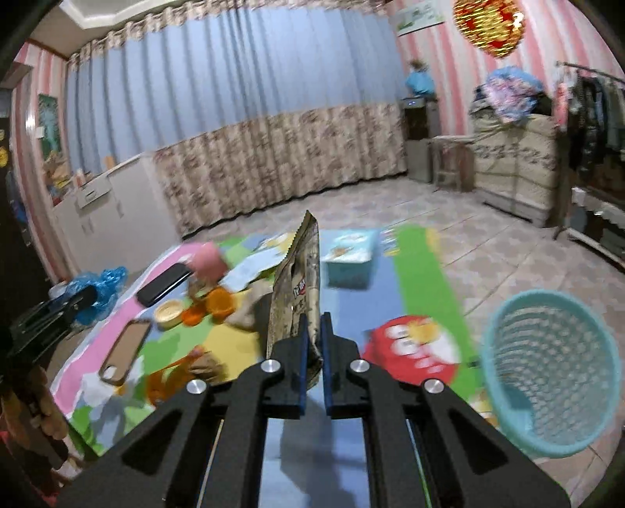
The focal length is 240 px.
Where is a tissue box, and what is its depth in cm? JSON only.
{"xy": [348, 262], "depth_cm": 36.1}
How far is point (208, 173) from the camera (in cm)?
209.5
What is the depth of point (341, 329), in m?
0.301
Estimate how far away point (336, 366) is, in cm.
8.0
